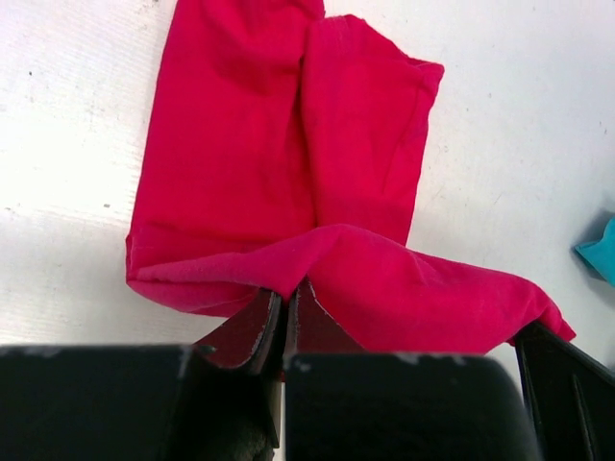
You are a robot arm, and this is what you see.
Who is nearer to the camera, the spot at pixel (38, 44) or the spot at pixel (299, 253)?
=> The spot at pixel (299, 253) is nearer.
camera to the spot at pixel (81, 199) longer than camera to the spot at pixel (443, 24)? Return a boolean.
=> False
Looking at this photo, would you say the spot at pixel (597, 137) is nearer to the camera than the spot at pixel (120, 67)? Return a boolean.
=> False
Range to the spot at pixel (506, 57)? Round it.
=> Depth: 41 centimetres.
